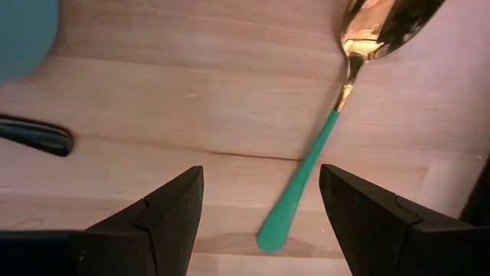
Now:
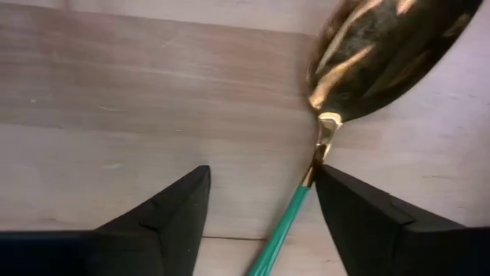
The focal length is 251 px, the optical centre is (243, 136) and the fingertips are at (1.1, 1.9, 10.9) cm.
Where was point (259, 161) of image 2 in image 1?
[301, 93]
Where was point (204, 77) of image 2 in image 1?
[266, 26]
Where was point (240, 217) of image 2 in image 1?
[283, 140]
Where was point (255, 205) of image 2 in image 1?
[294, 130]
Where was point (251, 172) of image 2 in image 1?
[294, 102]
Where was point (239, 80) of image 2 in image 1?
[290, 28]
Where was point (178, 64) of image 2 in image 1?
[248, 16]
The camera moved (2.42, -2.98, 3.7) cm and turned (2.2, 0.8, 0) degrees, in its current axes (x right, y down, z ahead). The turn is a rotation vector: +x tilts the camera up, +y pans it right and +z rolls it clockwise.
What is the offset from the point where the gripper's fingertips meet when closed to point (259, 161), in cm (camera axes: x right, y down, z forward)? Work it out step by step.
Same point in image 1: (301, 93)
Lens distortion: small
Without the rotation = (301, 93) rotated by (-2.2, -0.8, 0) degrees = (297, 103)
Parallax in y = 103 - 161 = -58 px
Pixels from centre = 103 - 136 = -33 px
Depth = (focal length × move down - pixels from centre × move ahead) / parallax = (251 × (-2.98) - (-33) × 3.7) / (-58) = (-747.98 - (-122.1)) / (-58) = -625.88 / (-58) = 10.8 cm
Right of the camera = (x - centre x) × depth / focal length = (259 - 243) × 10.8 / 251 = 0.7 cm
Down from the camera = (y - centre y) × depth / focal length = (161 - 136) × 10.8 / 251 = 1.1 cm
Offset = (right, down, depth) - fingertips = (0.7, 1.1, 10.8) - (1.1, 1.9, 10.9) = (-0.4, -0.8, -0.1) cm
Would the fingertips close on that exact spot? yes
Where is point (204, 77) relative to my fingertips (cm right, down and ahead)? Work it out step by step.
Same point in image 1: (266, 26)
Lens distortion: small
Without the rotation = (266, 26) rotated by (-2.2, -0.8, 0) degrees = (262, 37)
Parallax in x = 262 - 204 = 58 px
Pixels from centre = 262 - 243 = 19 px
Depth = (focal length × move right - pixels from centre × move ahead) / parallax = (251 × 2.42 - 19 × 3.7) / 58 = (607.42 - 70.3) / 58 = 537.12 / 58 = 9.3 cm
Right of the camera = (x - centre x) × depth / focal length = (204 - 243) × 9.3 / 251 = -1.4 cm
Down from the camera = (y - centre y) × depth / focal length = (77 - 136) × 9.3 / 251 = -2.2 cm
Offset = (right, down, depth) - fingertips = (-1.4, -2.2, 9.3) - (1.1, 1.9, 10.9) = (-2.5, -4.1, -1.6) cm
Would the fingertips close on that exact spot? no
